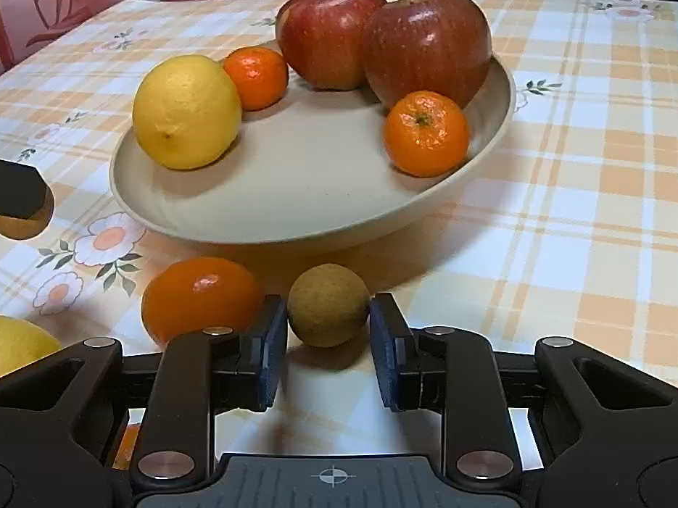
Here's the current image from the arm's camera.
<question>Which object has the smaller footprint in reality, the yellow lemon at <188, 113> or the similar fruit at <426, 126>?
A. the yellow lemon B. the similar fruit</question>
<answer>B</answer>
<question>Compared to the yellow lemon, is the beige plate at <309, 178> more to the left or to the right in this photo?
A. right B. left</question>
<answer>A</answer>
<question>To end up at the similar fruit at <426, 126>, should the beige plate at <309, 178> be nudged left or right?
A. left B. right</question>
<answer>B</answer>
